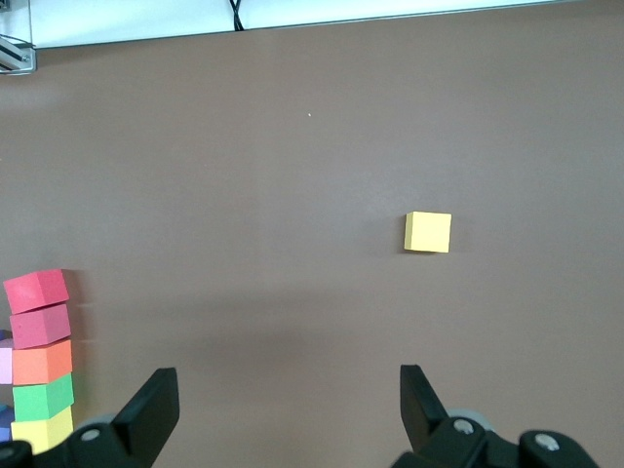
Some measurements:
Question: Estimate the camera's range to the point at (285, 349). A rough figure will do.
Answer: 677mm

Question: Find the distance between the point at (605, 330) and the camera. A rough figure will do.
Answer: 644mm

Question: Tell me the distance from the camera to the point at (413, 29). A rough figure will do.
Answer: 662mm

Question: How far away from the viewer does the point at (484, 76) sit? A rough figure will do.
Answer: 656mm

